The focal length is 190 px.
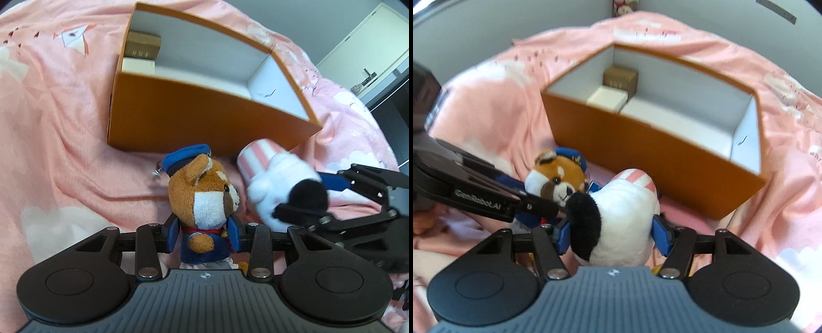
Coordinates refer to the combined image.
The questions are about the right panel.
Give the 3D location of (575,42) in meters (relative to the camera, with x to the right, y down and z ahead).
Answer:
(-0.117, -0.387, 0.469)

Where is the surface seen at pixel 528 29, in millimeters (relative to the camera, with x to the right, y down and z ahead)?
(-643, -1080, 1032)

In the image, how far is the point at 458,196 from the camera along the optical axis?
0.282 feet

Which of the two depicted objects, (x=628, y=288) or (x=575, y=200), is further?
(x=575, y=200)

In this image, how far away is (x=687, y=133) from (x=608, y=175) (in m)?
0.172

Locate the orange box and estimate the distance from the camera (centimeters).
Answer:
(643, 143), 20.6 centimeters

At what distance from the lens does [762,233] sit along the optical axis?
7.35 inches

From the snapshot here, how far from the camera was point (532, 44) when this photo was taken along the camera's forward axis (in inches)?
17.89

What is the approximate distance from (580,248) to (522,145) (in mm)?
228

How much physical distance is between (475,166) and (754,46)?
2124 millimetres

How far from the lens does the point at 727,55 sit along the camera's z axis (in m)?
0.405

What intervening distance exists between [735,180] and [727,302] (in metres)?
0.168

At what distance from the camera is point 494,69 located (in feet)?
0.963

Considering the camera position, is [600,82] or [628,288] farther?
[600,82]

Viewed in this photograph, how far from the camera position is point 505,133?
0.269 metres

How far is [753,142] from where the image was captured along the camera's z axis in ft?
0.704

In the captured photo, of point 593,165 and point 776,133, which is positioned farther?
point 776,133

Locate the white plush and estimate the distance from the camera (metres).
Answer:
(618,217), 0.117 metres

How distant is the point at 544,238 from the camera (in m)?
0.080
